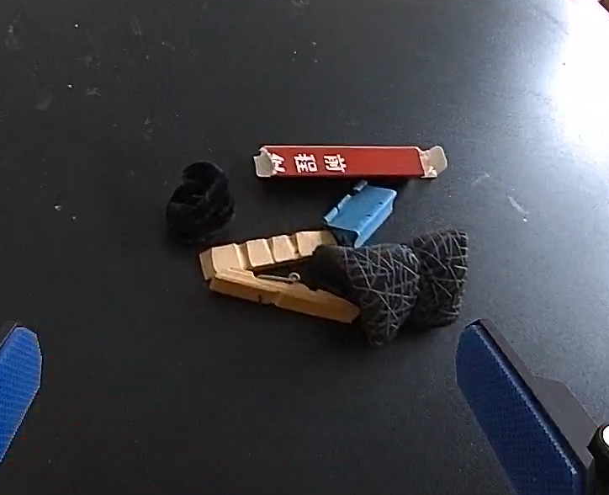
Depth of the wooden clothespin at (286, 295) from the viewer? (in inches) roughly 7.9 inches
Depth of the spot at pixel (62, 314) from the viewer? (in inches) roughly 7.3 inches
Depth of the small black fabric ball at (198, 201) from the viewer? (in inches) roughly 8.0 inches
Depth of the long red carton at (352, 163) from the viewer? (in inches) roughly 9.2 inches
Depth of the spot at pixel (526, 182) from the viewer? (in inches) roughly 11.0 inches
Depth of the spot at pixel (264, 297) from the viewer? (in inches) roughly 8.0 inches
